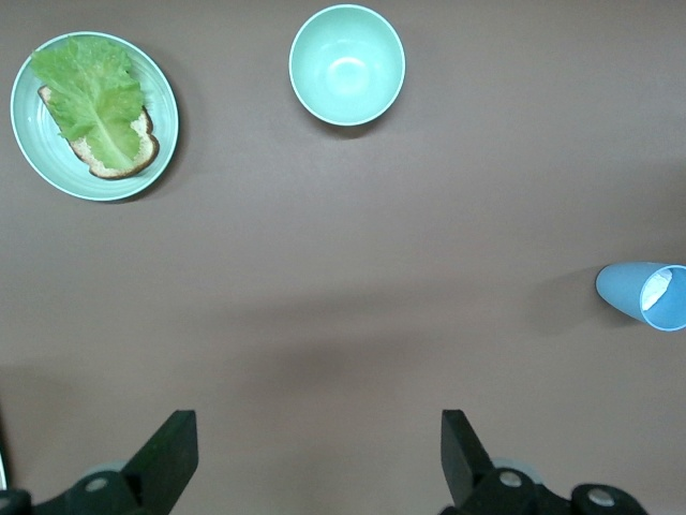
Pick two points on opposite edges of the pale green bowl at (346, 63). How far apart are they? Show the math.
Physical span ~ 13.5 cm
Edges: (289, 64), (404, 64)
Span in the image = 404 - 289 = 115 px
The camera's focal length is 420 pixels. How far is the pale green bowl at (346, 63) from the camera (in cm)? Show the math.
Distance from the camera = focal length * physical span / span in the image = 420 * 13.5 / 115 = 49.3 cm
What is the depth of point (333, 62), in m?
0.52
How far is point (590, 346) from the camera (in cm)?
59.5
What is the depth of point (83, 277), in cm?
55.8
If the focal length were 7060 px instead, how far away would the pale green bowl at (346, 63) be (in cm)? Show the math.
Distance from the camera = focal length * physical span / span in the image = 7060 * 13.5 / 115 = 828.8 cm
